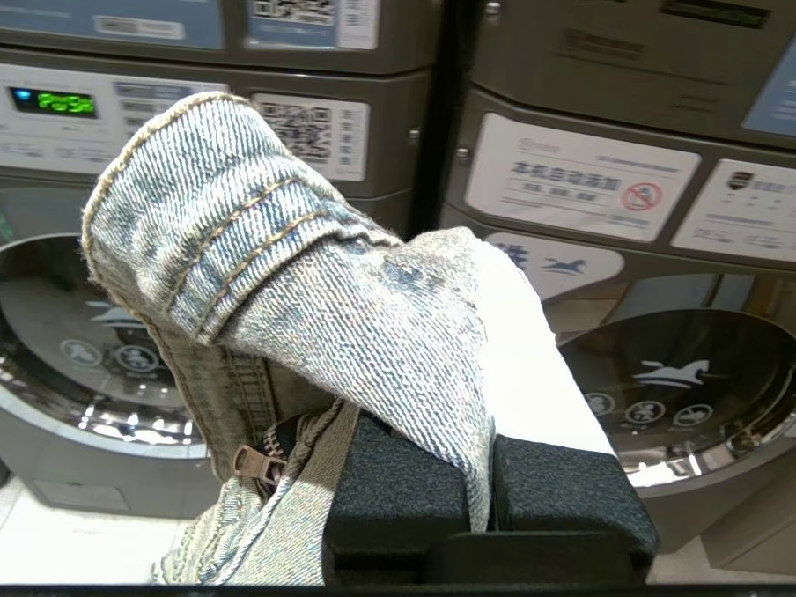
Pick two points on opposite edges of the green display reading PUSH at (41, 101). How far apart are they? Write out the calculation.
Real size ≈ 6.9 cm
Opposite edges: (11, 98), (95, 107)
Size in pixels = sqrt((95 - 11)^2 + (107 - 98)^2) = 84 px
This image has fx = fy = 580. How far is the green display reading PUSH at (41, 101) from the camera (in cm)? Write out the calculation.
Depth = focal length * real size / size in pixels = 580 * 6.9 / 84 = 47.6 cm
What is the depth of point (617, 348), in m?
0.726
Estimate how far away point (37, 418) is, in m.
0.833
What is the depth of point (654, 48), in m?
0.440
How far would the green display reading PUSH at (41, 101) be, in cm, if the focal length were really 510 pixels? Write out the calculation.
Depth = focal length * real size / size in pixels = 510 * 6.9 / 84 = 41.9 cm
